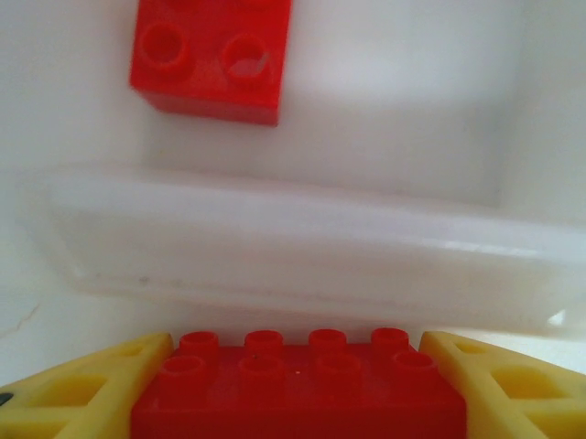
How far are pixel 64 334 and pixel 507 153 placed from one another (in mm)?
130

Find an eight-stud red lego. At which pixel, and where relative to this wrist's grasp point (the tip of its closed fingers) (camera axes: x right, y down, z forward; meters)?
(298, 407), offset (-0.001, 0.000, -0.028)

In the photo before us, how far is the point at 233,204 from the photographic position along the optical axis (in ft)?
0.31

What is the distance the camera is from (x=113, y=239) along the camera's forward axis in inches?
3.64

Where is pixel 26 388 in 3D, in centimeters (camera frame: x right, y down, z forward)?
(-4.9, 3.1, 6.6)

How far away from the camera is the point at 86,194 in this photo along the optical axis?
0.304 ft

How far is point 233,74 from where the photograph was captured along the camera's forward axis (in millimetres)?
76

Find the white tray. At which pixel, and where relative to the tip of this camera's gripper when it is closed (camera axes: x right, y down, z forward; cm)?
[302,247], offset (0.1, -2.7, 0.3)

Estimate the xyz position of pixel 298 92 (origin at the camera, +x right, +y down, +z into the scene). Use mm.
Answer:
(1, -34, 97)

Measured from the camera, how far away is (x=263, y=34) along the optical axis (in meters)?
0.08

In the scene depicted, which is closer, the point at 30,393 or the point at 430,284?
the point at 30,393

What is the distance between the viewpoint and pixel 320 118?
9.7 centimetres

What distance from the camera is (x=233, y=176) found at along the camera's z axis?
0.10 metres

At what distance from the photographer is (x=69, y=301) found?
0.10m

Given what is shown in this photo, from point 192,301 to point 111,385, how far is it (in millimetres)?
31

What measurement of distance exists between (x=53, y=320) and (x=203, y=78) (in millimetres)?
75

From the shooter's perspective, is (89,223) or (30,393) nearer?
(30,393)

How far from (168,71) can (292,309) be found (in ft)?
0.21
